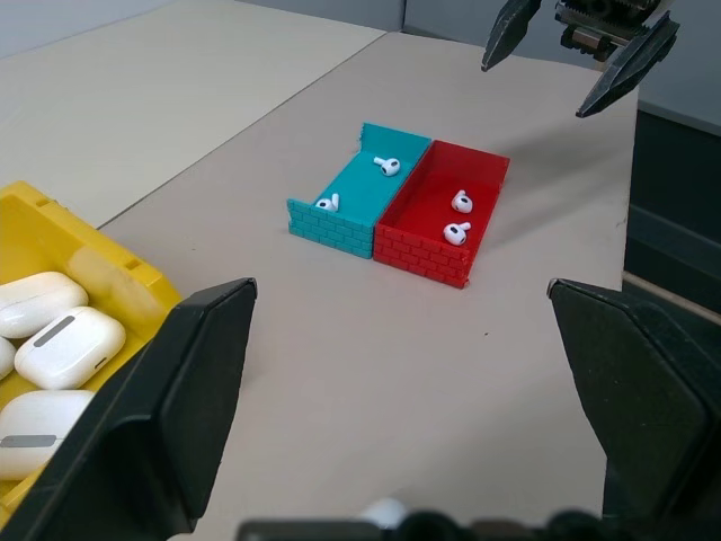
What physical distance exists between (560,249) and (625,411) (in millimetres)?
311

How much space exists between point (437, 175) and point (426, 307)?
0.169 metres

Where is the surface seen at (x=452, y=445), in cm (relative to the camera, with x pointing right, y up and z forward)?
(5.0, -9.4, 24.1)

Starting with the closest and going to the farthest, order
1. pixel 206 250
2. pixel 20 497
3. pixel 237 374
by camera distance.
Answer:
pixel 237 374, pixel 20 497, pixel 206 250

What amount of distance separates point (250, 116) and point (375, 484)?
41.4cm

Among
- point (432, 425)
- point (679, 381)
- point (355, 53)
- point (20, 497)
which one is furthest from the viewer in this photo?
point (355, 53)

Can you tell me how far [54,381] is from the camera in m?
0.236

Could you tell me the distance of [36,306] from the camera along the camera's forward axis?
0.864 ft

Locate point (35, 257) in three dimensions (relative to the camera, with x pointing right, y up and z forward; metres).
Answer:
(-0.211, 0.010, 0.284)

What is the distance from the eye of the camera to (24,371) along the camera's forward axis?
242mm

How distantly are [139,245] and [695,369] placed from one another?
36.5 centimetres

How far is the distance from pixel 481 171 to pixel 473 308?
158 millimetres

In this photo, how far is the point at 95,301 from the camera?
28.2 cm

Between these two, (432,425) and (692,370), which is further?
(432,425)

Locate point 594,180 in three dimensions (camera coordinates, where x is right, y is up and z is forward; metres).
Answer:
(0.227, 0.089, 0.429)

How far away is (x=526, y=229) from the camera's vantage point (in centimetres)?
37.6

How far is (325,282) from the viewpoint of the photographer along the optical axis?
323 mm

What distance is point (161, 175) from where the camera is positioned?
16.25 inches

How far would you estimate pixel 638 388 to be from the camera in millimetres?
71

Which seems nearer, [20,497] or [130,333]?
[20,497]

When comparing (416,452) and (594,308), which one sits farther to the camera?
(416,452)

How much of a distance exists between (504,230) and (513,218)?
0.020 meters

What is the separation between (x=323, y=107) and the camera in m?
0.524
